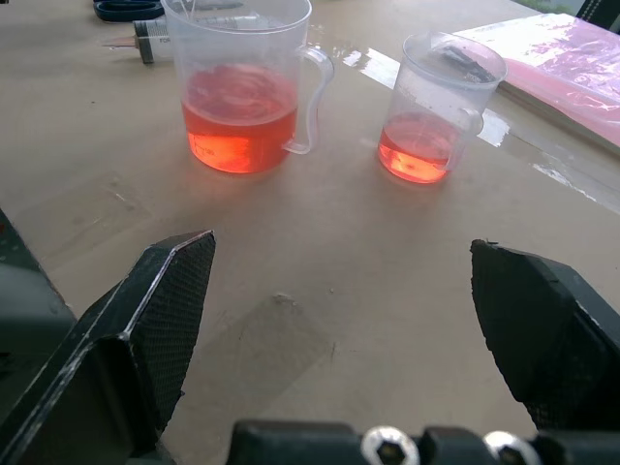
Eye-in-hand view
* **depth to the point at (x=581, y=293):** 68 mm
* **which farther the point at (x=296, y=379) vs the point at (x=464, y=83):** the point at (x=464, y=83)
* **the point at (x=557, y=400)/the point at (x=196, y=262) closer to camera:** the point at (x=557, y=400)
* **viewer distance to the point at (x=218, y=442):** 164 mm
* **depth of the point at (x=539, y=173):** 313 mm
